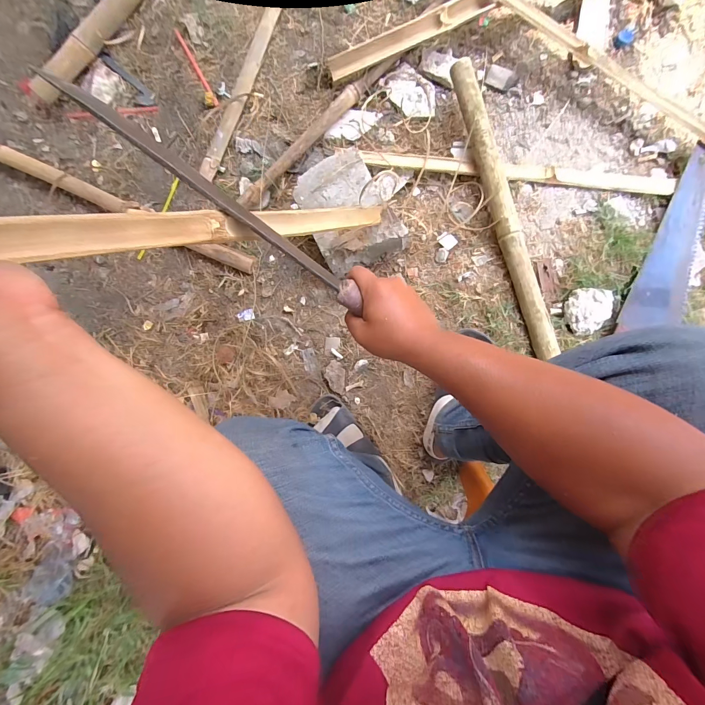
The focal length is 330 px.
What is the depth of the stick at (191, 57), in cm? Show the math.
Edges: (177, 28), (211, 107)
Physical span: about 18.9 cm
Span in pixels = sqrt((211 - 177)^2 + (107 - 28)^2) = 86 px
Depth = focal length * physical span / span in pixels = 330 * 18.9 / 86 = 72.5 cm
